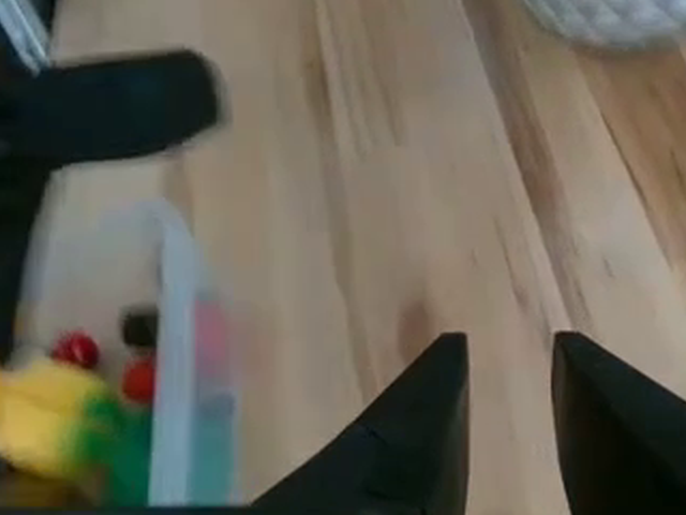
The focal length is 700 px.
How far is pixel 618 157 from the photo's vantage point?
29.2 cm

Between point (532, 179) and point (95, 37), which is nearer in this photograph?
point (532, 179)

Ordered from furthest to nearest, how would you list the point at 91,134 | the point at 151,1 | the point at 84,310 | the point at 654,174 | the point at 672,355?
the point at 151,1 → the point at 84,310 → the point at 654,174 → the point at 672,355 → the point at 91,134

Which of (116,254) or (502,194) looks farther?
(116,254)

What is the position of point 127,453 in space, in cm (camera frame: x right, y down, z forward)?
(-8.9, 8.3, 31.5)

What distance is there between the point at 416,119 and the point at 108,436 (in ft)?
0.688

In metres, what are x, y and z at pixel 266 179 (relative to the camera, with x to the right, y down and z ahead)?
(-0.040, -0.043, 0.397)

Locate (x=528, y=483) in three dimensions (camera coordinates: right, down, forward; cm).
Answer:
(6.9, 8.4, 25.4)

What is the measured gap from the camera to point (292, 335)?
340mm

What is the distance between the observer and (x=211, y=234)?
0.399 metres

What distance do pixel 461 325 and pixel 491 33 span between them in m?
0.164

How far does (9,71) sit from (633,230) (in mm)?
226

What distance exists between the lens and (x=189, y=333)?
0.933ft

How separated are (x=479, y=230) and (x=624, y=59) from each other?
0.356ft

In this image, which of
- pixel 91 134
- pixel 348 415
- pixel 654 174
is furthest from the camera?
pixel 348 415

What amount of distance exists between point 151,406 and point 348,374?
9.4 centimetres

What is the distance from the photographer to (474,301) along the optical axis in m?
0.298

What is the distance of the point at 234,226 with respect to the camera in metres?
0.393

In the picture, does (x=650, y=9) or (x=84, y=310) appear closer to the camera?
(x=650, y=9)

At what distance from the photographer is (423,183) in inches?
13.44

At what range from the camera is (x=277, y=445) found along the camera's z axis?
0.317 m

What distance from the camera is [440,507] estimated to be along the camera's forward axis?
6.8 centimetres

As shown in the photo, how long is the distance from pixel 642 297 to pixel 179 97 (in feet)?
0.600
